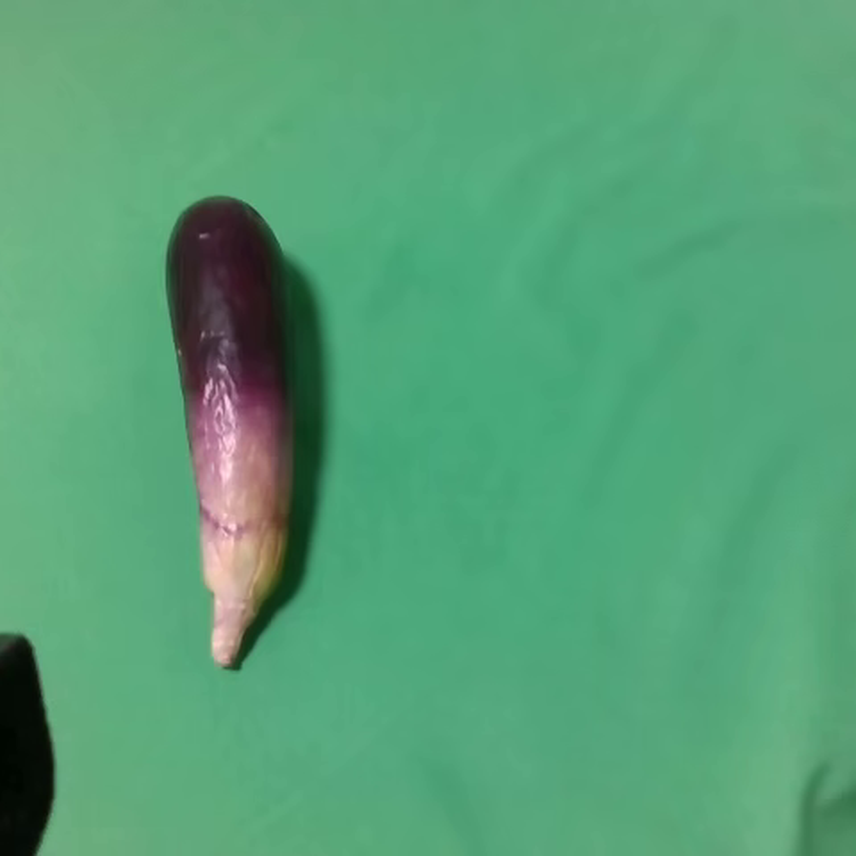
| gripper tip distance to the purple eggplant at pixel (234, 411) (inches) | 9.6 |
